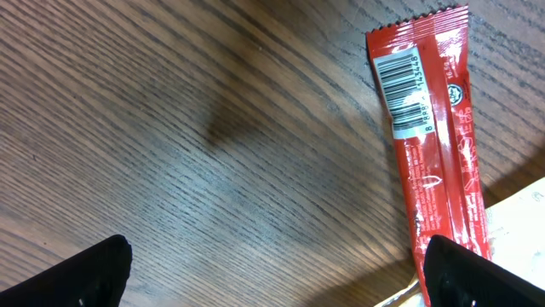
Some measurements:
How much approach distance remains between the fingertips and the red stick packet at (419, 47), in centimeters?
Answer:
3.9 centimeters
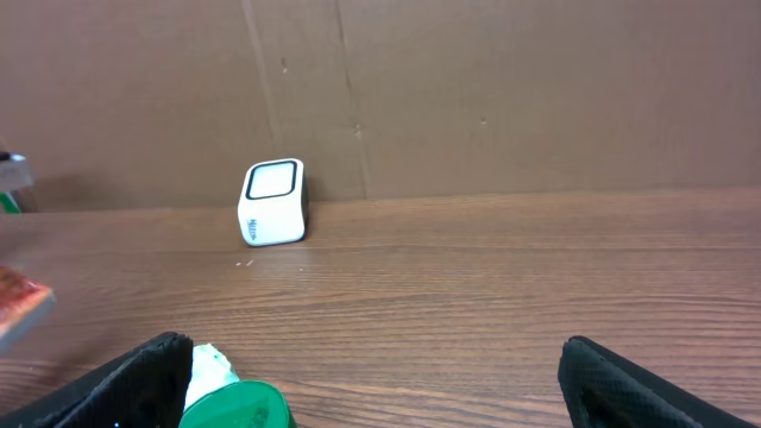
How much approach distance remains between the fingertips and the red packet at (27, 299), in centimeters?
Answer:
17.5 centimeters
